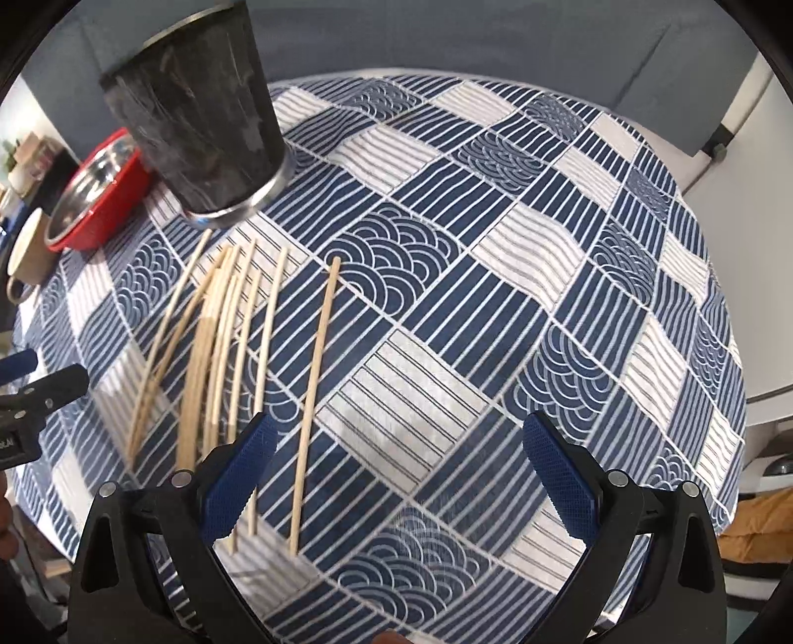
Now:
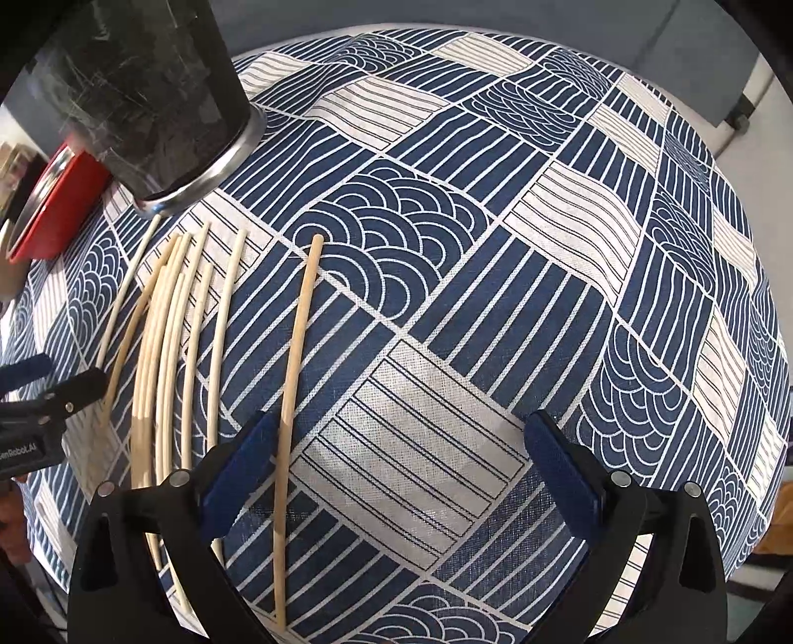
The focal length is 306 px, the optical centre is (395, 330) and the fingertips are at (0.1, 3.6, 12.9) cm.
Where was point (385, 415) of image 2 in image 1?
[384, 378]
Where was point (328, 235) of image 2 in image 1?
[349, 257]
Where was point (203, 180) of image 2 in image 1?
[247, 203]
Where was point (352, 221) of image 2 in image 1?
[366, 248]
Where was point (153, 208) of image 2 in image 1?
[199, 220]
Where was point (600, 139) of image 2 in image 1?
[561, 181]
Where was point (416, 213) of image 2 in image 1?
[410, 244]
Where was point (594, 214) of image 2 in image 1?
[542, 244]
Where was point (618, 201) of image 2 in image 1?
[565, 234]
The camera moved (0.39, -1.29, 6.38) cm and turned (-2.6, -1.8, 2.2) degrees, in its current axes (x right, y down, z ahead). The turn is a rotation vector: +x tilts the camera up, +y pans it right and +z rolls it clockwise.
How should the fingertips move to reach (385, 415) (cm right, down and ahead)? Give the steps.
Same point in image 1: (384, 378)
Lens distortion: small
With the camera's turn undone = (384, 378) rotated by (2.6, 1.8, -2.2) degrees = (395, 364)
Shift in y = 364 - 415 = -51 px
Pixels from centre = 364 - 330 = 34 px
Depth = (focal length * move down - pixels from centre * move ahead) / shift = (306 * (-1.29) - 34 * 6.38) / (-51) = (-394.74 - 216.92) / (-51) = -611.66 / (-51) = 12.0 cm
Right of the camera = (x - centre x) * depth / focal length = (385 - 395) * 12.0 / 306 = -0.4 cm
Down from the camera = (y - centre y) * depth / focal length = (415 - 330) * 12.0 / 306 = 3.3 cm
Offset = (right, down, depth) - fingertips = (-0.4, 3.3, 12.0) - (0.1, 3.6, 12.9) = (-0.5, -0.3, -0.9) cm
Between the fingers? yes
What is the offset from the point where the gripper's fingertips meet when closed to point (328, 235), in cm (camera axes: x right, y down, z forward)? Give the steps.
Same point in image 1: (349, 257)
Lens distortion: too large to triangulate
Depth by eye ~ 13.6 cm
Right of the camera ~ -3.1 cm
Down from the camera ~ -4.5 cm
Offset = (right, down, depth) - fingertips = (-3.1, -4.5, 13.6) - (0.1, 3.6, 12.9) = (-3.2, -8.1, 0.7) cm
Between the fingers? no
